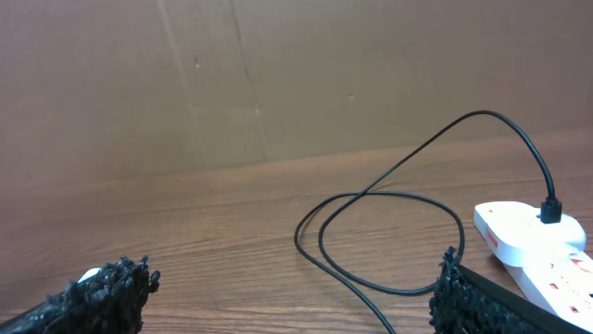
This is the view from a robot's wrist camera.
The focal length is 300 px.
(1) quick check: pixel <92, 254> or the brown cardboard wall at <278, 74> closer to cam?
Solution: pixel <92, 254>
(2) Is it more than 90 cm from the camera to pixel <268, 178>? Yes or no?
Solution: No.
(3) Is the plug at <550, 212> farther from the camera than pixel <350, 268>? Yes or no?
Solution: No.
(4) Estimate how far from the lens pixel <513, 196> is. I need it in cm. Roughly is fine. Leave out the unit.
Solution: 40
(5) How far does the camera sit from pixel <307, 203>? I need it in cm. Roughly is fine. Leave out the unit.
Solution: 48
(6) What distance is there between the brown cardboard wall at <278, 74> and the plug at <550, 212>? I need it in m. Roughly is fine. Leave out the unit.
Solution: 0.47
